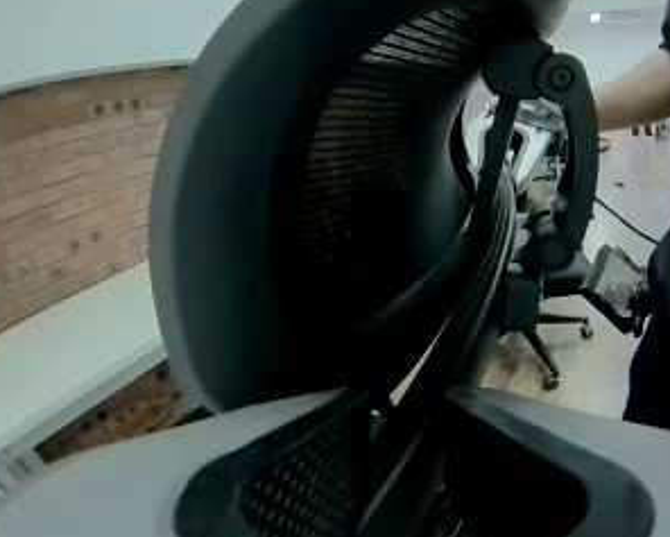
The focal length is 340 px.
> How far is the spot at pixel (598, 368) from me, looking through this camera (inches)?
45.0 inches
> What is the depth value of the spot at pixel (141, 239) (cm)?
126.1 centimeters
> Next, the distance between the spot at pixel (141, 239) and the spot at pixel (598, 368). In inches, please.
74.4 inches
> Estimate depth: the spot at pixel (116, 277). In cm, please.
117.6 centimeters
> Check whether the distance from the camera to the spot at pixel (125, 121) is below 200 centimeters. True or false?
true
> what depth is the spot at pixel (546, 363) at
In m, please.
1.196 meters
